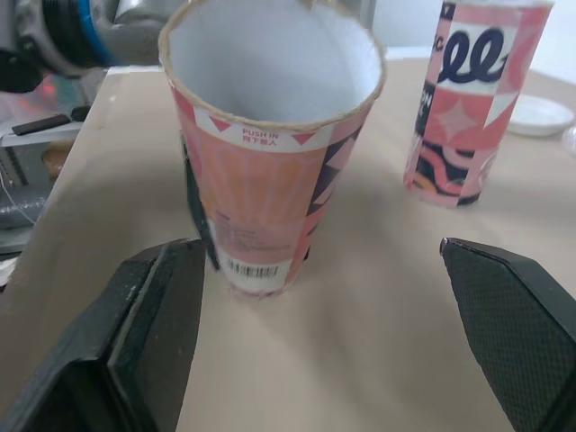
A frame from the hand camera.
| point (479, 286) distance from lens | 8.3 cm |
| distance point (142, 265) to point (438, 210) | 27.1 cm |
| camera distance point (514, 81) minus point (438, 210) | -5.9 cm |
